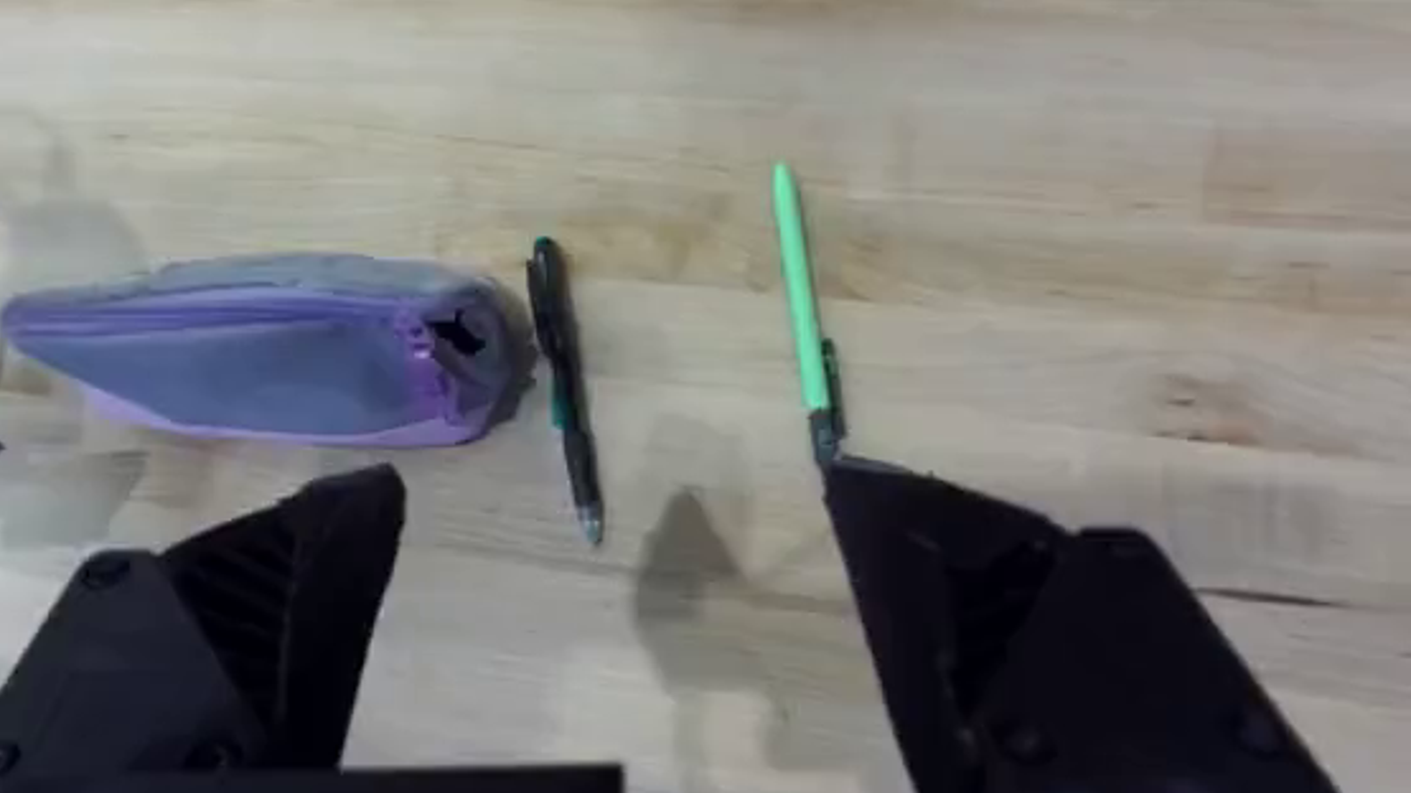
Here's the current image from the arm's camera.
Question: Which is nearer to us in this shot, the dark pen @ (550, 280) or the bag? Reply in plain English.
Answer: It looks like the bag is nearer.

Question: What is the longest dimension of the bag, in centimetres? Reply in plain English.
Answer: It's 22.5 cm long.

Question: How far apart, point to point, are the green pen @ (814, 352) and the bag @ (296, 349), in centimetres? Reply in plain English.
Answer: Estimated: 21.6 cm.

